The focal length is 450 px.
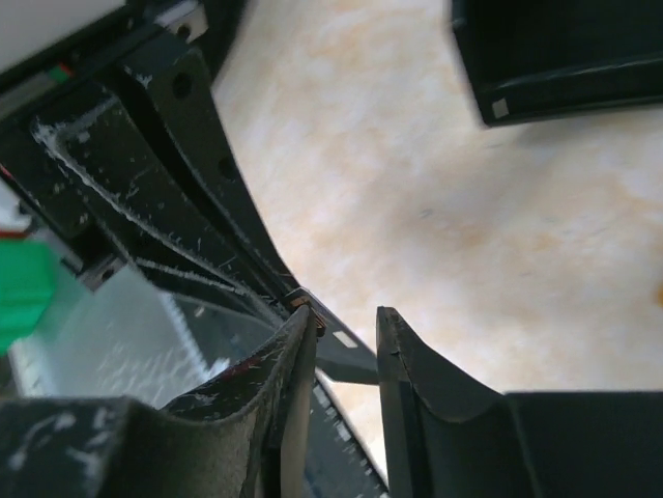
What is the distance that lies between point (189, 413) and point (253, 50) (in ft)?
1.473

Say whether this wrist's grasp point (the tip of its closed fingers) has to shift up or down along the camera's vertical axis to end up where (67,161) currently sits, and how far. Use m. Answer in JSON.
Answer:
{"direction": "up", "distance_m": 0.045}

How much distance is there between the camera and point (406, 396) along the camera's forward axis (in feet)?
0.259

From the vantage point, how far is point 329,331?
0.549 feet

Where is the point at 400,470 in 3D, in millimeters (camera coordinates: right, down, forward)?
(13, 43, 85)

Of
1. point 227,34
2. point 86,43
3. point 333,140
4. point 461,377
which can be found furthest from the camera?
point 227,34

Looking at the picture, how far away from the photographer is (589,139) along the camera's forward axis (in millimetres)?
252

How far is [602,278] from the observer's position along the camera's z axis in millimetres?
247

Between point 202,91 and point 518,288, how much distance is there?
0.222m

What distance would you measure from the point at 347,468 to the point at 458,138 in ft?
0.891

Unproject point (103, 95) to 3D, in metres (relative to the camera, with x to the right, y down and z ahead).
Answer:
(-0.062, -0.041, 0.125)

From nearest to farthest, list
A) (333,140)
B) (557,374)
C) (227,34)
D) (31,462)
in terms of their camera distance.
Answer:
1. (31,462)
2. (557,374)
3. (333,140)
4. (227,34)

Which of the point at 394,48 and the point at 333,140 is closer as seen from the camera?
the point at 394,48

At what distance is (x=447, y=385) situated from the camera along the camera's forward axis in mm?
80

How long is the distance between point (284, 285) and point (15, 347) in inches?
36.26

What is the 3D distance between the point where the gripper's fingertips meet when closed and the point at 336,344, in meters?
0.022

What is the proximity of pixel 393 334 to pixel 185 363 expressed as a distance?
443 mm

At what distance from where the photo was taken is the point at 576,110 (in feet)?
0.756

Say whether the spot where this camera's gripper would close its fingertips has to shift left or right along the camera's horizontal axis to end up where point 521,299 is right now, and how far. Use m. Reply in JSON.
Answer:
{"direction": "right", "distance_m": 0.115}

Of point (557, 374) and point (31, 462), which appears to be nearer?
point (31, 462)

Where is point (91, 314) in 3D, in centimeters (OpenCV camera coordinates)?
(-34.6, 9.5, 66.6)

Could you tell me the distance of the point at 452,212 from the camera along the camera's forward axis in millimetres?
309

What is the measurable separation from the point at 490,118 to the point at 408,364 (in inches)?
8.22

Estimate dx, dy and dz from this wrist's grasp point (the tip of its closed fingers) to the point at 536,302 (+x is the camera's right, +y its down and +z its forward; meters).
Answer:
(0.122, 0.012, 0.122)

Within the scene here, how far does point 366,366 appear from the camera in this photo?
6.36 inches

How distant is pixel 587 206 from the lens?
0.829 ft

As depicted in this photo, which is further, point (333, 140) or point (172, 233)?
point (333, 140)
